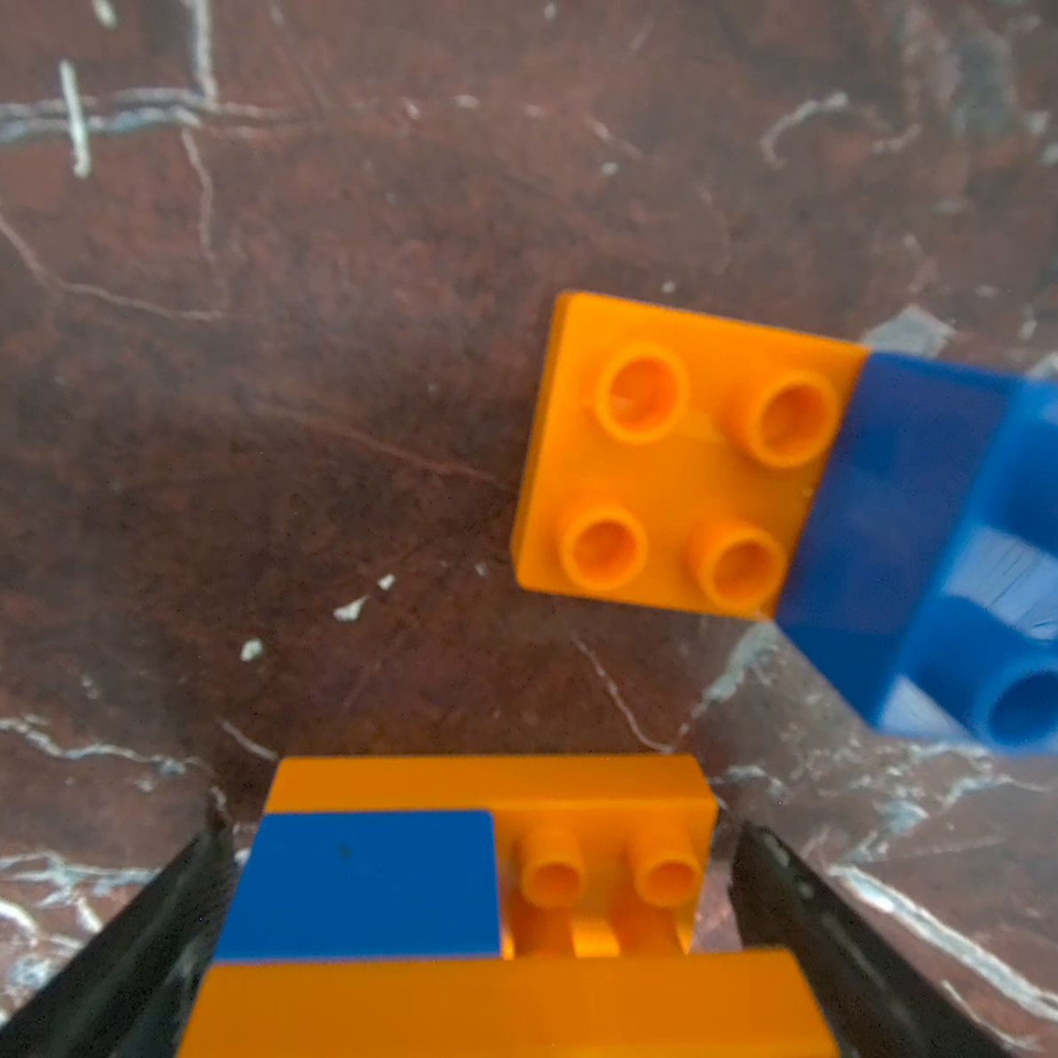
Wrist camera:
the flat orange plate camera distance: 6.5 centimetres
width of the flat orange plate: 3.3 centimetres
